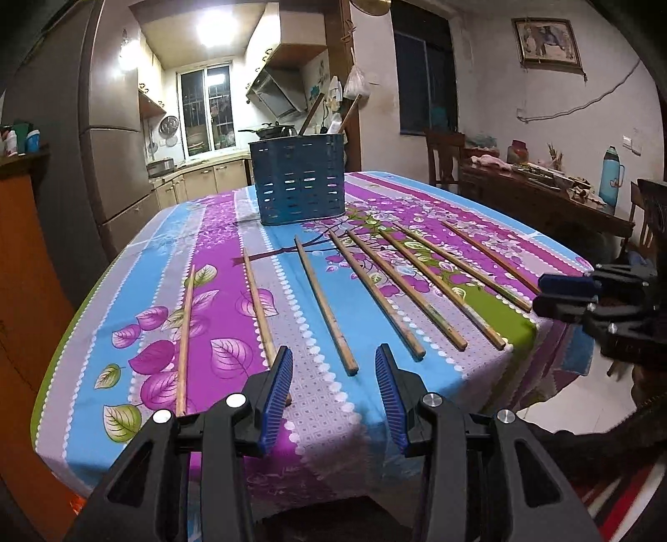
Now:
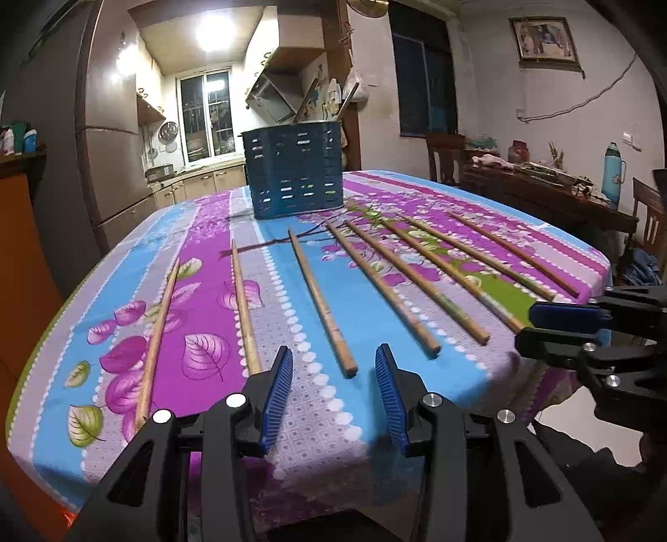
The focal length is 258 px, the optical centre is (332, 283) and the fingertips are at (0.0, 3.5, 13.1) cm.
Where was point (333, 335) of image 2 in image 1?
[338, 341]
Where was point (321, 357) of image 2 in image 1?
[329, 358]
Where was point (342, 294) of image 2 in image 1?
[345, 304]
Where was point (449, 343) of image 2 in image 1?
[433, 348]
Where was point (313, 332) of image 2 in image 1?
[321, 337]
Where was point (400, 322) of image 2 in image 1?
[394, 329]
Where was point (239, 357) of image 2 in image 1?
[261, 359]
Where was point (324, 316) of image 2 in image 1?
[331, 324]
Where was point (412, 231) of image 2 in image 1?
[408, 242]
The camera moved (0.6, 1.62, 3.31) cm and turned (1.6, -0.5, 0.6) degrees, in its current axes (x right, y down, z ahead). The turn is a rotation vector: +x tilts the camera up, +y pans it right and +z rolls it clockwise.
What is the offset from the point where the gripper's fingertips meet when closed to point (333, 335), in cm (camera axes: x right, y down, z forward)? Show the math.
In image 1: (338, 341)
Lens distortion: small
Corrected for the turn = (338, 341) rotated by (-1.6, 0.5, -0.6) degrees = (341, 349)
Disparity in y = 349 - 335 = 14 px
Pixels from centre = 349 - 283 = 66 px
Depth = (focal length · move down - pixels from centre · move ahead) / disparity = (258 · 1.62 - 66 · 3.31) / 14 = (417.96 - 218.46) / 14 = 199.5 / 14 = 14.2 cm
Right of the camera = (x - centre x) · depth / focal length = (333 - 332) · 14.2 / 258 = 0.1 cm
Down from the camera = (y - centre y) · depth / focal length = (335 - 283) · 14.2 / 258 = 2.9 cm
From the fingertips = (right, down, depth) - fingertips = (0.1, 2.9, 14.2) - (0.0, 3.5, 13.1) = (0.1, -0.6, 1.1) cm
Between the fingers? maybe
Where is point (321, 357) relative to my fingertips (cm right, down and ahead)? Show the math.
In image 1: (329, 358)
Lens distortion: small
Corrected for the turn = (329, 358) rotated by (-1.6, 0.5, -0.6) degrees = (332, 366)
Disparity in x = 332 - 321 = 11 px
Pixels from centre = 332 - 332 = 0 px
Depth = (focal length · move right - pixels from centre · move ahead) / disparity = (258 · 0.6 - 0 · 3.31) / 11 = (154.8 - 0) / 11 = 154.8 / 11 = 14.1 cm
Right of the camera = (x - centre x) · depth / focal length = (321 - 332) · 14.1 / 258 = -0.6 cm
Down from the camera = (y - centre y) · depth / focal length = (357 - 283) · 14.1 / 258 = 4.0 cm
From the fingertips = (right, down, depth) - fingertips = (-0.6, 4.0, 14.1) - (0.0, 3.5, 13.1) = (-0.6, 0.5, 1.0) cm
Between the fingers? maybe
